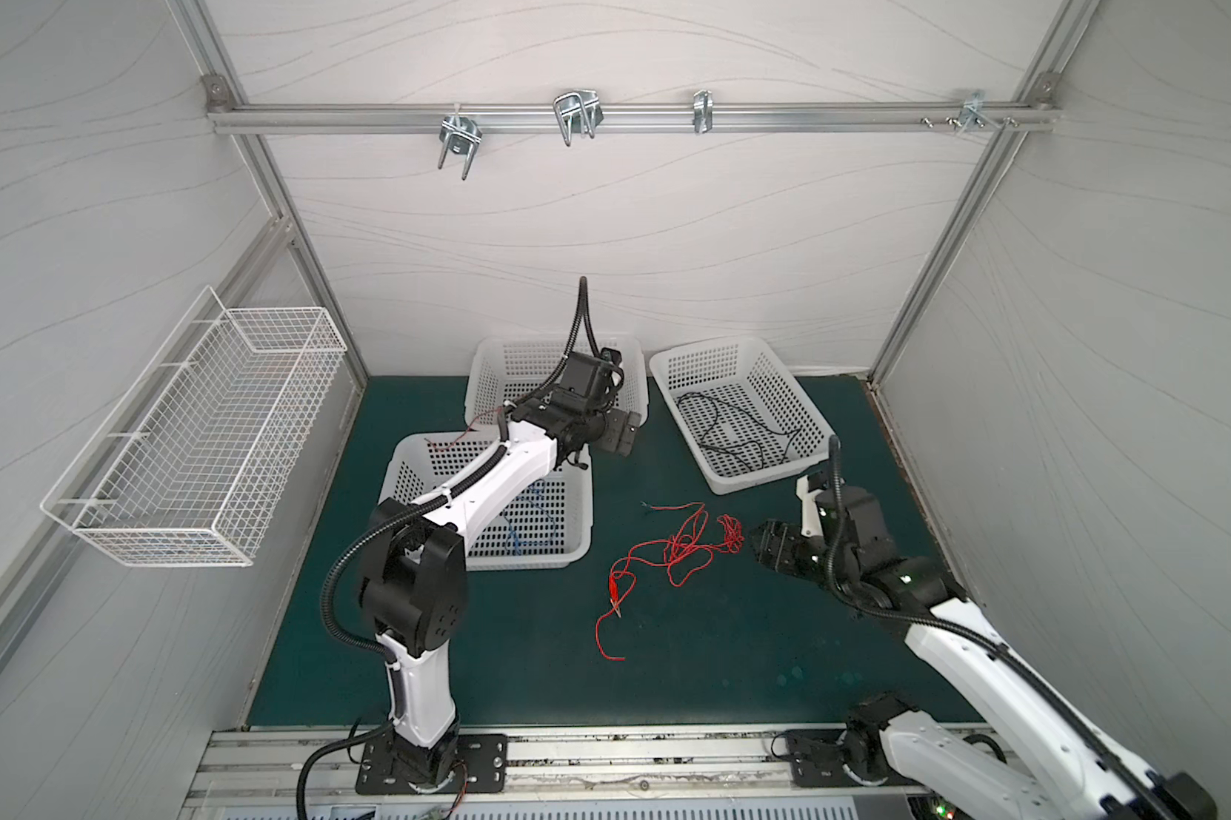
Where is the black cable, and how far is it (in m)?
(732, 428), 1.143 m
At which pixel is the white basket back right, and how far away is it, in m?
(735, 416), 1.171 m
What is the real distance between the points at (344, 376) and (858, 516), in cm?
109.4
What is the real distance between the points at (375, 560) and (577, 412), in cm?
30.3
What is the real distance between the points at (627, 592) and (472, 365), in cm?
56.3
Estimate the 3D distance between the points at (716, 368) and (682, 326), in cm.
12.7
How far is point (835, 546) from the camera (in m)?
0.611
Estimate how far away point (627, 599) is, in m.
0.859
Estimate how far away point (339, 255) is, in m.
1.031
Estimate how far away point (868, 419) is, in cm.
118.8
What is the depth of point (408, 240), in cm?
100.5
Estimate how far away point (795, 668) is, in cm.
84.2
